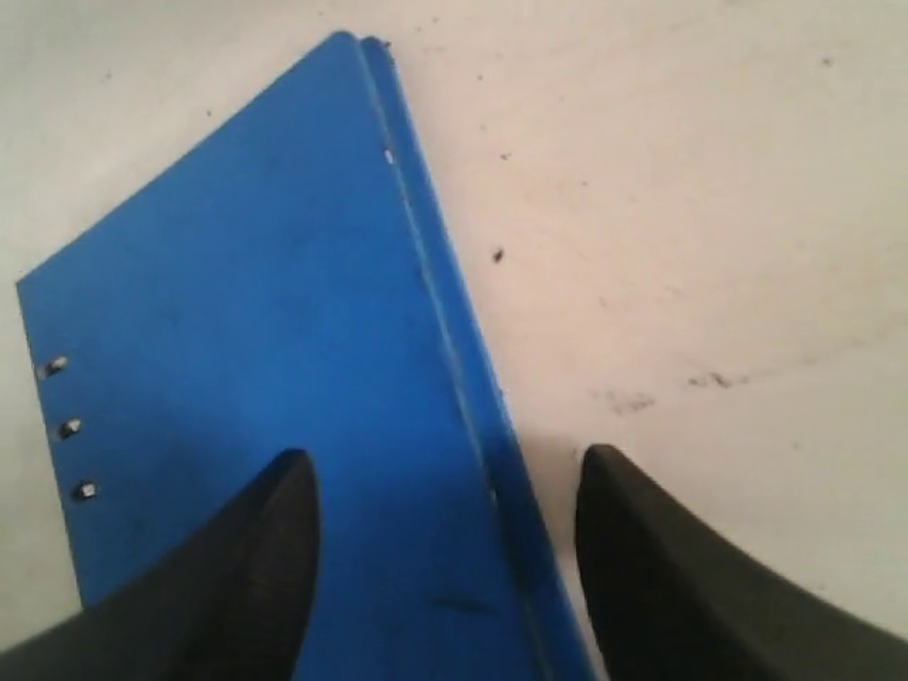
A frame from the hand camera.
<question>Quick one: fingertip distance to the blue binder at (271, 369)?
a) 9.6 centimetres
b) 6.5 centimetres
c) 21.5 centimetres
d) 14.4 centimetres</question>
<answer>b) 6.5 centimetres</answer>
